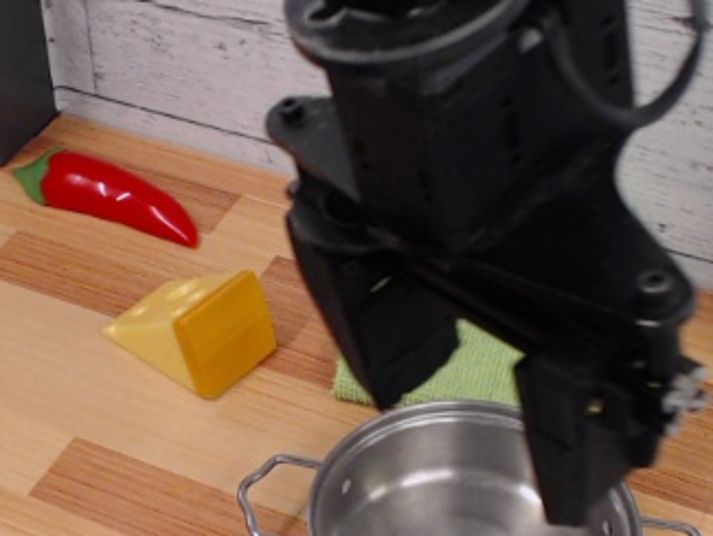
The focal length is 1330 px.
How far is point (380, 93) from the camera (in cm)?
21.6
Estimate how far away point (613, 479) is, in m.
0.266
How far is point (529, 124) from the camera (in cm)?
22.4
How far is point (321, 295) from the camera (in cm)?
28.2
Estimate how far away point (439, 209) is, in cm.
22.6
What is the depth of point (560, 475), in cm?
24.9
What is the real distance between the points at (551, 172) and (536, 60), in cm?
2.3
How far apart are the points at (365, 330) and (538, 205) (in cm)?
6.1
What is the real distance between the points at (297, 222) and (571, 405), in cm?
7.4
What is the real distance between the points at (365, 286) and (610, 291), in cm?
7.2
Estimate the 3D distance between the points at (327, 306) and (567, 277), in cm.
7.3
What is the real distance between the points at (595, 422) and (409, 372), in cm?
7.4
